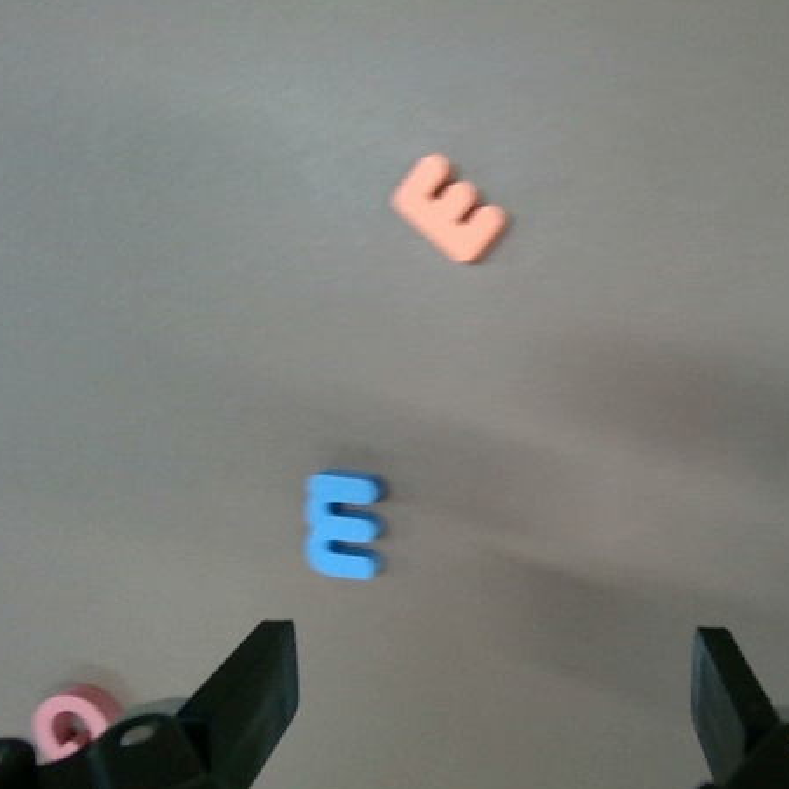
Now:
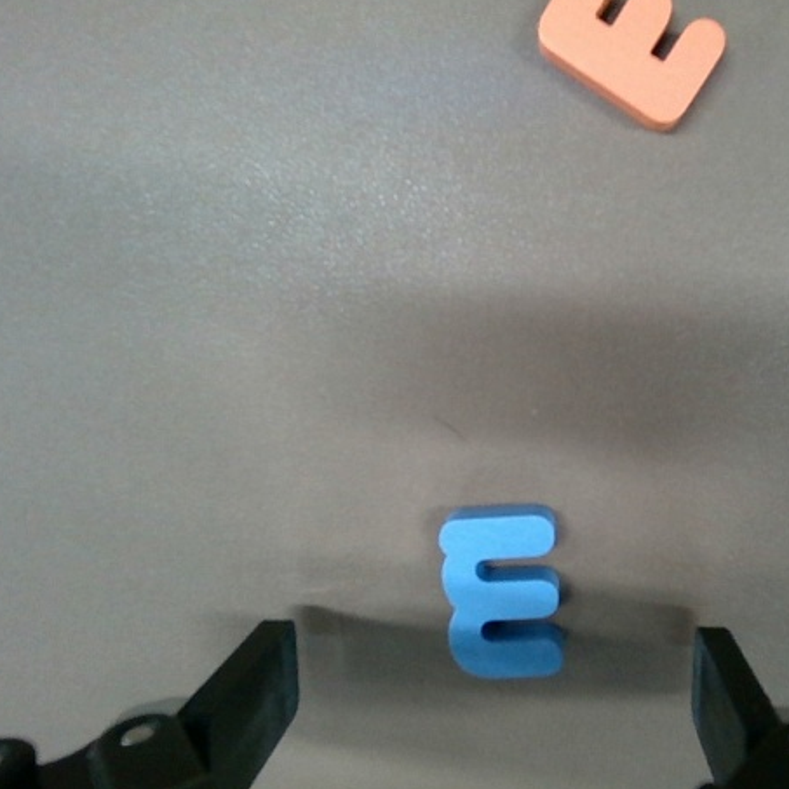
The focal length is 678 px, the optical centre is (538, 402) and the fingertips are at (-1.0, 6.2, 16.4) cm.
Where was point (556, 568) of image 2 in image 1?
[378, 512]
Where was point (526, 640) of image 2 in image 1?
[352, 554]
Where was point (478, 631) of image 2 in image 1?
[323, 544]
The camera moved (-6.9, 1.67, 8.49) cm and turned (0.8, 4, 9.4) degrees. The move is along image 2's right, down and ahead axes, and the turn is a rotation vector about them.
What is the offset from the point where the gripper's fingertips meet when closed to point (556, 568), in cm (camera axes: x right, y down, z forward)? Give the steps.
In image 1: (378, 512)
Lens distortion: small
Without the rotation = (378, 512) rotated by (-0.8, -4, -9.4) degrees = (348, 553)
Disparity in x = 348 - 556 = -208 px
Pixels from centre = 348 - 538 = -190 px
Depth = (focal length * move right - pixels from centre * move ahead) / disparity = (678 * (-6.9) - (-190) * 8.49) / (-208) = (-4678.2 - (-1613.1)) / (-208) = -3065.1 / (-208) = 14.7 cm
Right of the camera = (x - centre x) * depth / focal length = (556 - 538) * 14.7 / 678 = 0.4 cm
Down from the camera = (y - centre y) * depth / focal length = (568 - 402) * 14.7 / 678 = 3.6 cm
From the fingertips = (right, down, depth) - fingertips = (0.4, 3.6, 14.7) - (-1.0, 6.2, 16.4) = (1.4, -2.6, -1.7) cm
Between the fingers? no
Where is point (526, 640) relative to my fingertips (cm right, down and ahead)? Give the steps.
In image 1: (352, 554)
Lens distortion: small
Without the rotation = (352, 554) rotated by (-0.8, -4, -9.4) degrees = (329, 600)
Disparity in x = 329 - 526 = -197 px
Pixels from centre = 329 - 538 = -209 px
Depth = (focal length * move right - pixels from centre * move ahead) / disparity = (678 * (-6.9) - (-209) * 8.49) / (-197) = (-4678.2 - (-1774.41)) / (-197) = -2903.79 / (-197) = 14.7 cm
Right of the camera = (x - centre x) * depth / focal length = (526 - 538) * 14.7 / 678 = -0.3 cm
Down from the camera = (y - centre y) * depth / focal length = (640 - 402) * 14.7 / 678 = 5.2 cm
From the fingertips = (right, down, depth) - fingertips = (-0.3, 5.2, 14.7) - (-1.0, 6.2, 16.4) = (0.7, -1.0, -1.7) cm
Between the fingers? maybe
